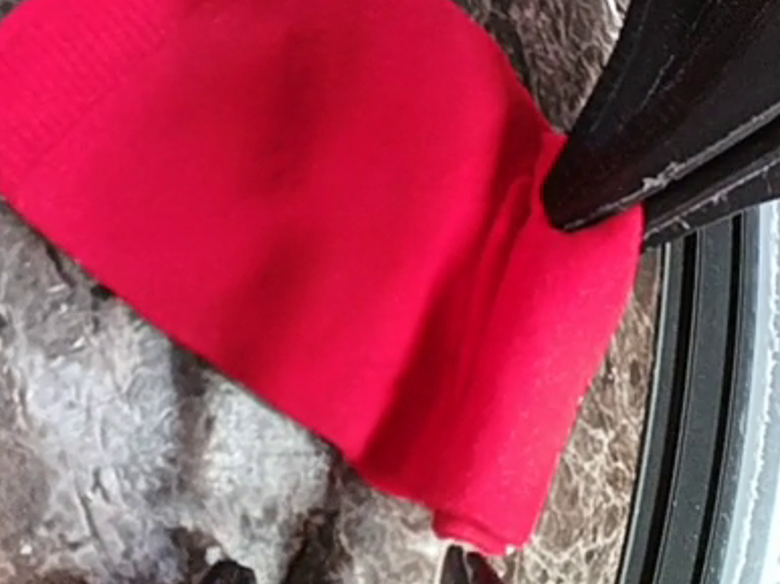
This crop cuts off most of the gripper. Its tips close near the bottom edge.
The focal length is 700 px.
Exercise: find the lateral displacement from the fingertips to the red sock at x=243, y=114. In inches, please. left 0.6
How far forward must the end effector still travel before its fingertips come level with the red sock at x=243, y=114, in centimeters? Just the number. 3.8
